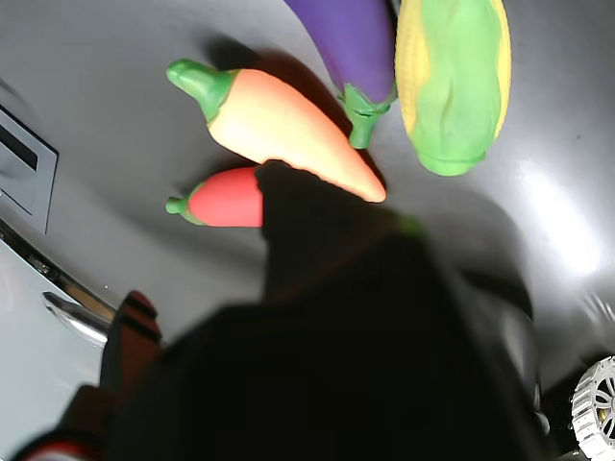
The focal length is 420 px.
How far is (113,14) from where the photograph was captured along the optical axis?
0.697ft

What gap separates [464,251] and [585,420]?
216mm

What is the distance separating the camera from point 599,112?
0.556ft

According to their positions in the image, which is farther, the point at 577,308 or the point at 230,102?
the point at 577,308

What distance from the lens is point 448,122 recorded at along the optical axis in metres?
0.156

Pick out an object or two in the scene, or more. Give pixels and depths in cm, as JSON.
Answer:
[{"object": "carrot", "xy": [289, 130], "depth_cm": 20.9}]

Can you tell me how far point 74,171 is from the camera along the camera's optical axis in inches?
12.97

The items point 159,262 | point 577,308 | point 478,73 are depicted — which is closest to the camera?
point 478,73

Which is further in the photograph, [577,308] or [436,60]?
[577,308]

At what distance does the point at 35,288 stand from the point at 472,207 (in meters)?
0.499

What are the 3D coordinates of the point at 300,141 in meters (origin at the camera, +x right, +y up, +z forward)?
(0.001, 0.048, 0.213)

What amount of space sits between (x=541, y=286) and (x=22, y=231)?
1.886 feet

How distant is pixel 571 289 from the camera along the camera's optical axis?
264 mm

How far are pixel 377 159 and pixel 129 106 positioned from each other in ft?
0.572

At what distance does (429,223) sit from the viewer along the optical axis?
10.34 inches

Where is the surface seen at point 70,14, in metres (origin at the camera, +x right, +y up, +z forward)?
(-0.159, 0.153, 0.216)

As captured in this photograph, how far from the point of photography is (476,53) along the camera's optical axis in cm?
13.2

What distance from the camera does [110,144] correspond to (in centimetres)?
29.4
